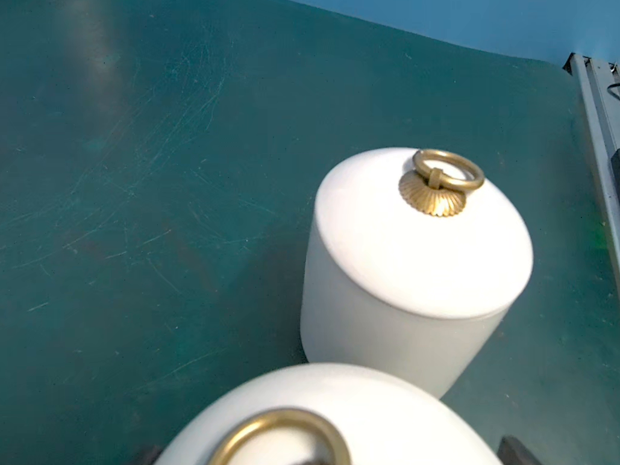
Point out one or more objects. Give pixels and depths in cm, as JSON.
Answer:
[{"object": "white canister", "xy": [320, 452], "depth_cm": 7.1}]

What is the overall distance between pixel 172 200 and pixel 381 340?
6.03 inches

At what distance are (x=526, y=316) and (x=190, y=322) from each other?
170 millimetres

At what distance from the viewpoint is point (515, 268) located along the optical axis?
124mm

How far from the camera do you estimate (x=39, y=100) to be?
278mm

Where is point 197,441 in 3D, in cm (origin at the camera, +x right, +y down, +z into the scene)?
(-2.1, 3.6, 7.7)

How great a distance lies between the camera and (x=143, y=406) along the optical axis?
16.2cm

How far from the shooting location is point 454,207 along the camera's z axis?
12.5 cm

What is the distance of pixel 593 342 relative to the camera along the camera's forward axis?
20.5 cm

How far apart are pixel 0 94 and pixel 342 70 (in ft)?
0.833

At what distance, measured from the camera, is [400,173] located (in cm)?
13.6

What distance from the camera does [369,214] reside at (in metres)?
0.128

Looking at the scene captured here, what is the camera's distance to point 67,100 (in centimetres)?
28.0

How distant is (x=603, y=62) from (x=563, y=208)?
0.298m

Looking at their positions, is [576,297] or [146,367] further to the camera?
[576,297]

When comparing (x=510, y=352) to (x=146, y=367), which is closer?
(x=146, y=367)

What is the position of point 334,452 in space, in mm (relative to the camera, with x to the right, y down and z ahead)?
(4, 34, 68)

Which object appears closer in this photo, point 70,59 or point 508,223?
point 508,223
